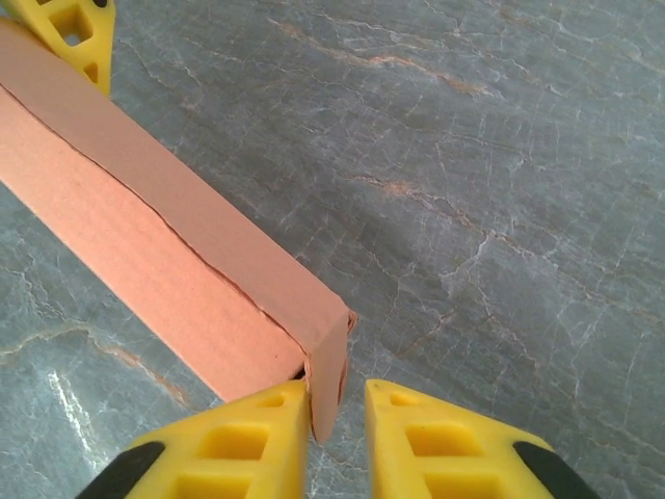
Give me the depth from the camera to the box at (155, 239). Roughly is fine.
roughly 4 inches
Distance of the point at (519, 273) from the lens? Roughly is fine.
roughly 9 inches
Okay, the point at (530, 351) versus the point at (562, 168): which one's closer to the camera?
the point at (530, 351)
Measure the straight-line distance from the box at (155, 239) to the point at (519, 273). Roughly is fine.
roughly 8 inches
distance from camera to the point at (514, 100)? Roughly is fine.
roughly 11 inches
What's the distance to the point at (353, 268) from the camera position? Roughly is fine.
roughly 9 inches
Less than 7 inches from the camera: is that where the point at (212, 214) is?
yes
